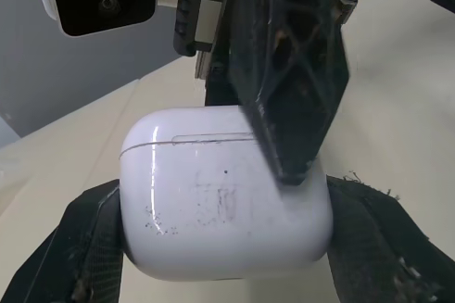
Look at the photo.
### The case — how wide is it in reality? Use a full sentence.
The real width of the case is roughly 4.8 centimeters.

